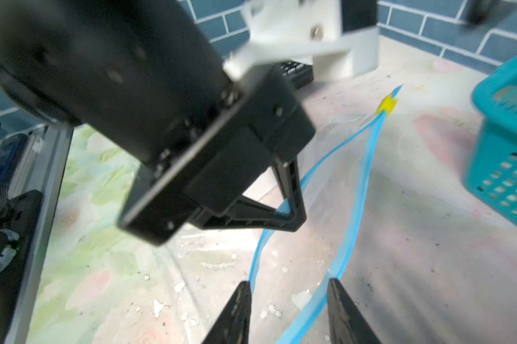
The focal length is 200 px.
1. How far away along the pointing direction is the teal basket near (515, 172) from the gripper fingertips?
about 9.0 cm
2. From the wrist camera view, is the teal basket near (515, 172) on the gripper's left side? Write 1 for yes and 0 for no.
0
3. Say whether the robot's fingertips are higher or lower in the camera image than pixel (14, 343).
higher
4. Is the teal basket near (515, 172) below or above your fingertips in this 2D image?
above
